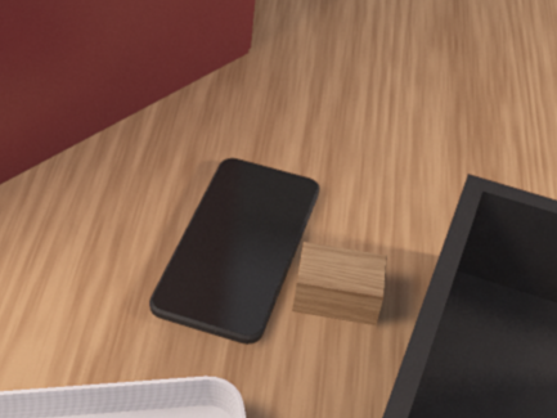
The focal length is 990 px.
Seen from the camera, the phone @ (236, 251) lies at a depth of 64.4 cm.
The block @ (340, 283) has a depth from the camera of 60.5 cm.
Seen from the camera, the spot at (553, 301) lies at a depth of 64.6 cm.
The spot at (162, 297) sits 61.0 cm from the camera.
